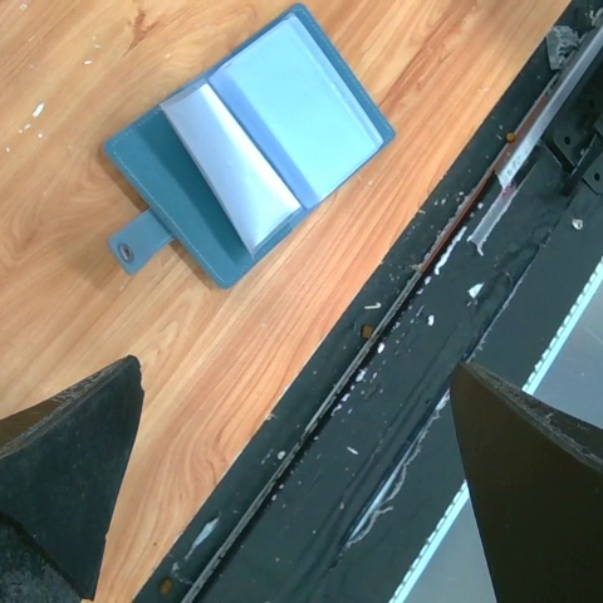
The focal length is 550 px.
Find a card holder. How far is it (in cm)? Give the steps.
Location: (259, 137)
Edges: (179, 89), (285, 236)
Apparent size = sqrt((285 - 179)^2 + (236 - 89)^2) = 181 px
Actual size: about 10.1 cm
Distance = focal length * actual size / apparent size = 550 * 10.1 / 181 = 30.7 cm
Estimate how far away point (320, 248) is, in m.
0.35
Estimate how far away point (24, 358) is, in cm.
29.1
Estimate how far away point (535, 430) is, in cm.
9.7
